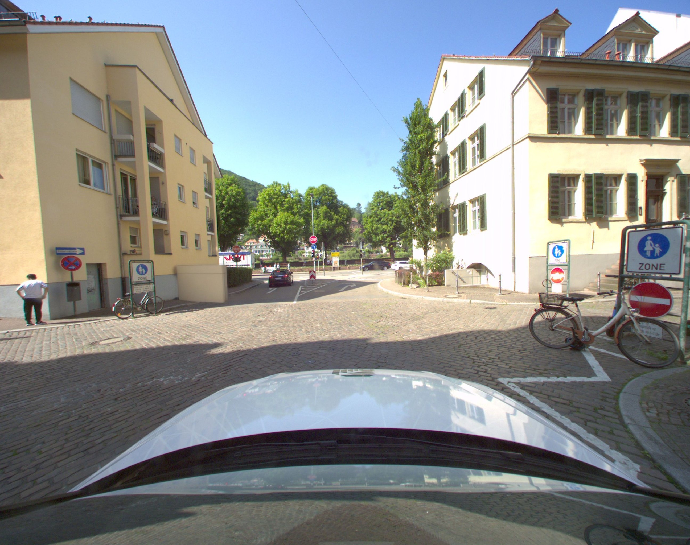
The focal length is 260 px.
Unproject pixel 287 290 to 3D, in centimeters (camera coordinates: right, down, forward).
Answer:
(-412, 130, 1697)

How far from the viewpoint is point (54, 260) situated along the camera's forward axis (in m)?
9.39

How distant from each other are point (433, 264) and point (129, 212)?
1693cm

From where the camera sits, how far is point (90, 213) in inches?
429

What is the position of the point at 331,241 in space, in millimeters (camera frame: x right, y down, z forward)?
(-3377, -5397, 47508)

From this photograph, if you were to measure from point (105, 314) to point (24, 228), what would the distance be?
3.84m

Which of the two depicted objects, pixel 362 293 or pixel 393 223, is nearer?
pixel 362 293

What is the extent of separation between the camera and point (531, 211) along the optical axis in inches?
419

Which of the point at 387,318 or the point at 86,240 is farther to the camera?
the point at 86,240

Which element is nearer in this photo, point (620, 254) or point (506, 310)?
point (620, 254)

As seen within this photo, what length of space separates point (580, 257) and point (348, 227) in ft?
133

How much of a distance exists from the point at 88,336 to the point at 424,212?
15688mm

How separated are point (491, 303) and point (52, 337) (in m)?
13.1

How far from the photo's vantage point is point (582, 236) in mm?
10990

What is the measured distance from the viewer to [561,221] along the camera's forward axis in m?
10.8

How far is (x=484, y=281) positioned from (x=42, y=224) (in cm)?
1946

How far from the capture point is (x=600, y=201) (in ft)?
35.5

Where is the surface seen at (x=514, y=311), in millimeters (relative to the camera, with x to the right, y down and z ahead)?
(4937, 1197, 7733)

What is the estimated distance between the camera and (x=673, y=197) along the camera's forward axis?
37.8 feet

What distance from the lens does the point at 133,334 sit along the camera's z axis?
6.55 m

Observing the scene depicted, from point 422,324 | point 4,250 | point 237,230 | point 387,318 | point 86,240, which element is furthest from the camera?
point 237,230

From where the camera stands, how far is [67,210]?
392 inches

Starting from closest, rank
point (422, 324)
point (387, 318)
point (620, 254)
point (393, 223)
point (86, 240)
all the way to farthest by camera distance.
point (620, 254), point (422, 324), point (387, 318), point (86, 240), point (393, 223)
